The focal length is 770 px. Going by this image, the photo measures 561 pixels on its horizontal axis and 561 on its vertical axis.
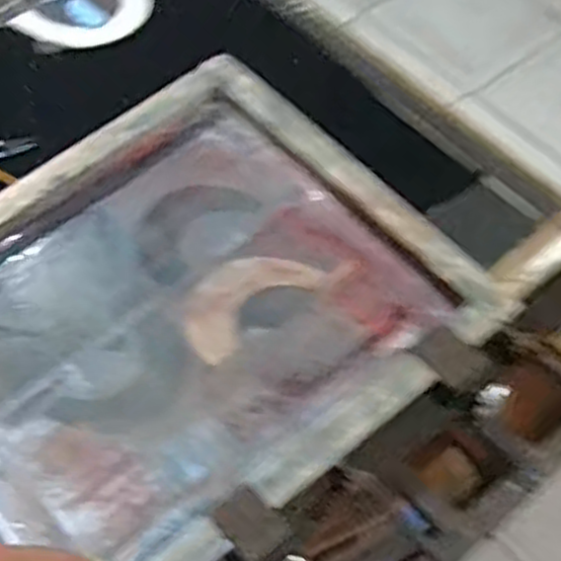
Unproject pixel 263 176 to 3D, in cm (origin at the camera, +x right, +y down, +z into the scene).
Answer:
(-2.2, -12.1, 92.4)

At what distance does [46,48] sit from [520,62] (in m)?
1.548

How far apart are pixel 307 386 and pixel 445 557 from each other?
21.1 cm

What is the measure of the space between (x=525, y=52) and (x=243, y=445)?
1831mm

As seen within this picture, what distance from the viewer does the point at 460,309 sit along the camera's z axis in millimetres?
826

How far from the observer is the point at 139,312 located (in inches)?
32.54

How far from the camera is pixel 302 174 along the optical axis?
92.4cm

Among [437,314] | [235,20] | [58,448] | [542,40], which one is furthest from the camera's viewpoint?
[542,40]

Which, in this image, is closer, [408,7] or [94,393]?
[94,393]

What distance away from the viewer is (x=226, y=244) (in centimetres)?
88.2

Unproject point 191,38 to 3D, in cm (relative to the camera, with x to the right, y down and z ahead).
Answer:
(-12.6, -33.4, 108.6)

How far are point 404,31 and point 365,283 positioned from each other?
1.575 m

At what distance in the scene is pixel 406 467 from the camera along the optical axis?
0.780 m

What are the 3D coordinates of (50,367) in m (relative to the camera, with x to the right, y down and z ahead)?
(-0.240, 0.091, 0.779)

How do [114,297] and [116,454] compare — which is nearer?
[116,454]

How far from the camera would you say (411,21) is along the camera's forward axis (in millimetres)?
2284

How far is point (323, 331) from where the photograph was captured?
0.830 meters

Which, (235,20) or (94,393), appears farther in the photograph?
(235,20)

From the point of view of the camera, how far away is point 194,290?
2.785ft

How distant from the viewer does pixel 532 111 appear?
2162mm

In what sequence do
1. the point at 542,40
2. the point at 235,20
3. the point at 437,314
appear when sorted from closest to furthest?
the point at 437,314, the point at 235,20, the point at 542,40

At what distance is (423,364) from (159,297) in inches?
11.24

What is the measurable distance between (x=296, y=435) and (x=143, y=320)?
0.212 metres
